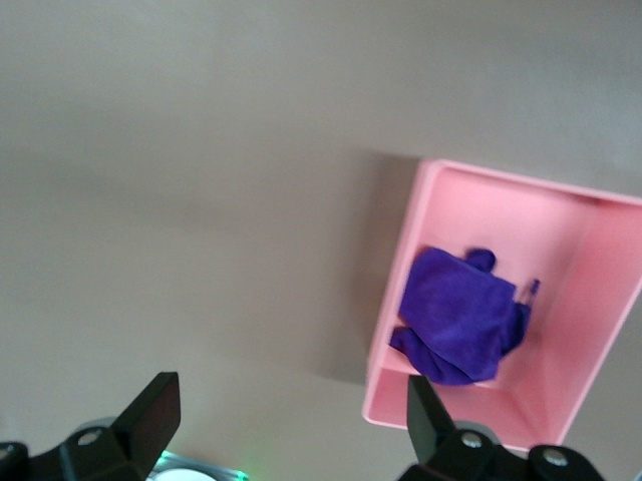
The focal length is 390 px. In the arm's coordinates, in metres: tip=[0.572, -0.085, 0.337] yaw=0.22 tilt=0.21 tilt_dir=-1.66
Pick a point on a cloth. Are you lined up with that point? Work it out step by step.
Cloth: pixel (459, 313)
Where the gripper would land: (329, 205)
Error right in the image ≈ 0.170 m
Error up in the image ≈ -0.137 m
Image right, in the arm's axes = (cos(yaw), sin(yaw)) = (cos(0.22), sin(0.22)) = (0.976, 0.218)
Image up, in the arm's axes = (-sin(yaw), cos(yaw)) = (-0.218, 0.976)
Move = error right × image right + error up × image up = 0.170 × (0.976, 0.218) + (-0.137) × (-0.218, 0.976) = (0.196, -0.097) m
New position = tip + move = (0.572, -0.085) + (0.196, -0.097) = (0.768, -0.182) m
Length of the move = √(0.196² + (-0.097)²) = 0.219 m
Lined up (within 0.02 m)? 0.219 ≥ 0.02, so no
